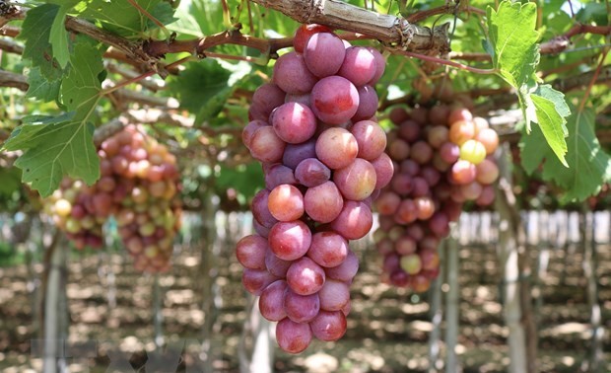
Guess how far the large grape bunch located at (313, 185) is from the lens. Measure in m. The depth is 0.476 m.
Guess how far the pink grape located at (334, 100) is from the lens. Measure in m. The depth is 0.473 m.
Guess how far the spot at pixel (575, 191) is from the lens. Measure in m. The depth is 0.710 m.
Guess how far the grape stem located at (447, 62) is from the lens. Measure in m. The depth is 0.504 m.
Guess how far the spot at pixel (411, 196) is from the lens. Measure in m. The depth is 0.736 m.
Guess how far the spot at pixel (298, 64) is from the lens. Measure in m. The depth is 0.491 m.
